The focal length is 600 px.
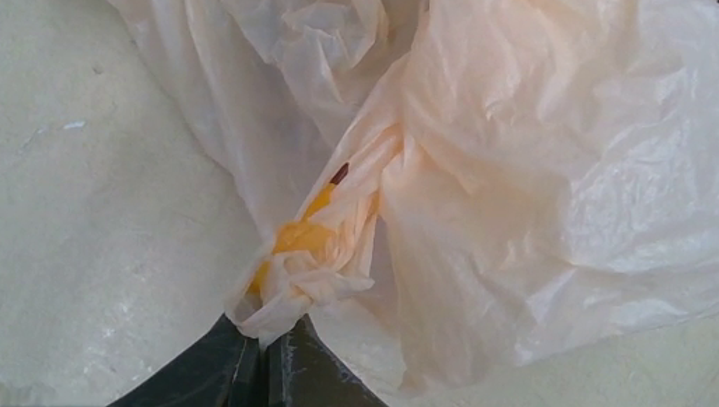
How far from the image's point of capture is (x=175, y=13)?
0.807 ft

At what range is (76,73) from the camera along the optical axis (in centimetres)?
25.7

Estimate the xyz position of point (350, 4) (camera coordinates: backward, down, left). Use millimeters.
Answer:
(-180, -60, 3)

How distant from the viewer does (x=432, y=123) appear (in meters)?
0.142

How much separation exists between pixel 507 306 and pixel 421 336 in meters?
0.023

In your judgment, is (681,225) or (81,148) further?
(81,148)

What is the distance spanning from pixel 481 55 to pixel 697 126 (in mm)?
46

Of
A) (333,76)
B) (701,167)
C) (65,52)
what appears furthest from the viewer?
(65,52)

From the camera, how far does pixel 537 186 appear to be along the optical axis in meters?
0.130

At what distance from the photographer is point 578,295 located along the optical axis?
13.4 cm

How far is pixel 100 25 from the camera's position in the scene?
0.258 meters

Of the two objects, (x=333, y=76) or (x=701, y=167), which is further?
(x=333, y=76)

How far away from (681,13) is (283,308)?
0.326ft

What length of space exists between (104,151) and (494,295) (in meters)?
0.199

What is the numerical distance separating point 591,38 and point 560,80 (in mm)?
10

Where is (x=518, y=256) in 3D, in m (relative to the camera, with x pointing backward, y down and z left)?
(-0.133, 0.011, -0.034)

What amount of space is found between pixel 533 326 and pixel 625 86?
5.3cm

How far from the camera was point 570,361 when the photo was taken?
331 mm

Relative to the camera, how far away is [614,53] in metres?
0.128

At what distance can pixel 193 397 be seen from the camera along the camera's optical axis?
0.078 meters

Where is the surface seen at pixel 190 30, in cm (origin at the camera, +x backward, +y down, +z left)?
(-24.6, -7.3, 7.1)

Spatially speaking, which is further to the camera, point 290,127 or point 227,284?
point 227,284

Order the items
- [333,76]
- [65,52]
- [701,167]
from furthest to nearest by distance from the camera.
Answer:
[65,52] → [333,76] → [701,167]
